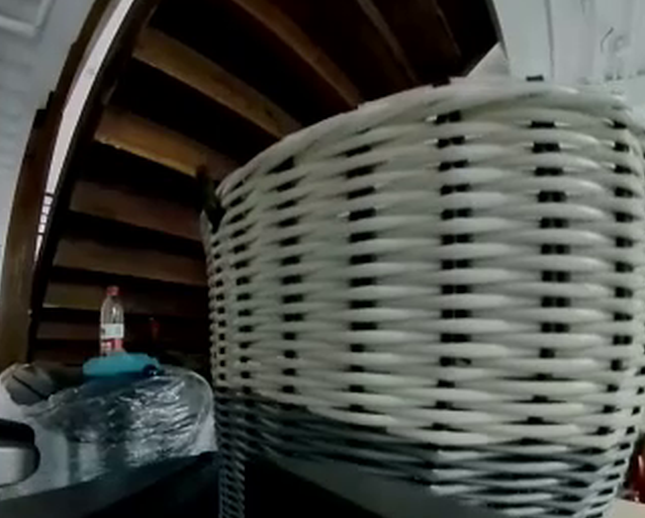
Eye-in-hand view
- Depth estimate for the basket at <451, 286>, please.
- About 12.3 cm from the camera.
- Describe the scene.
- A large, pale woven basket fills much of the view, with the underside of a dark wooden staircase rising behind it. To the left, a clear bottle with a red cap stands near a blue item and something wrapped in shiny clear plastic. Pale walls or panels show at the upper corners.
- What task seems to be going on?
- Unclear; possibly handling something near a woven basket.
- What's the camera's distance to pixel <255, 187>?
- Pixel <255, 187> sits about 16.5 cm away.
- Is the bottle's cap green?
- No, it's red.
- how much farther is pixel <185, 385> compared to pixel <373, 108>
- Something like 53.4 cm.
